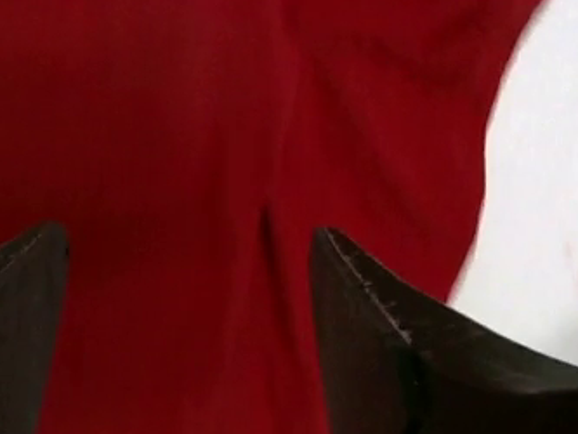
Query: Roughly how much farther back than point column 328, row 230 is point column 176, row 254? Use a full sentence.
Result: Along the optical axis, point column 176, row 254 is offset behind point column 328, row 230 by 9.4 cm.
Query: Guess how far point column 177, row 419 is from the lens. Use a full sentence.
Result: The distance between the lens and point column 177, row 419 is 26.5 cm.
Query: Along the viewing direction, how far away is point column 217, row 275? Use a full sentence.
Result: The z-distance from the camera to point column 217, row 275 is 25.6 cm.
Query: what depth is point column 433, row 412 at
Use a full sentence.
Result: Point column 433, row 412 sits 7.1 cm from the camera.
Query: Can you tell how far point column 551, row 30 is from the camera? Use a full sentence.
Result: Point column 551, row 30 has a depth from the camera of 29.2 cm.
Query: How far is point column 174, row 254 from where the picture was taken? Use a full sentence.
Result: The range from the camera to point column 174, row 254 is 24.8 cm.
